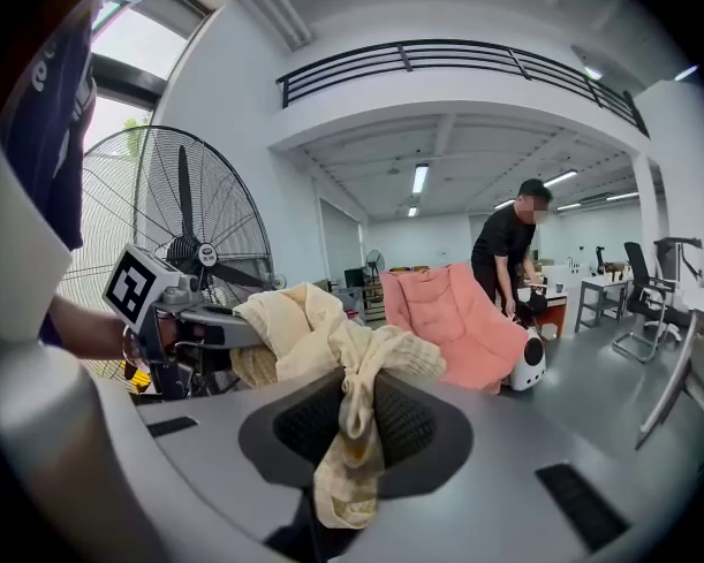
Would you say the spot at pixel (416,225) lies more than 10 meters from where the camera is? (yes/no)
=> No
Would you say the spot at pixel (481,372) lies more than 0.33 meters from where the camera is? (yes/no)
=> Yes
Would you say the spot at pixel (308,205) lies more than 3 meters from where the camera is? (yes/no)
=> No
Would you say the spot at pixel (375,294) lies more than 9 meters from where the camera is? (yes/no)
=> No
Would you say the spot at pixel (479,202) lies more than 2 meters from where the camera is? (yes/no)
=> Yes
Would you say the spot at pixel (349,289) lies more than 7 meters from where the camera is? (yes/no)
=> No
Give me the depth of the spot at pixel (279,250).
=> ~1.83 meters
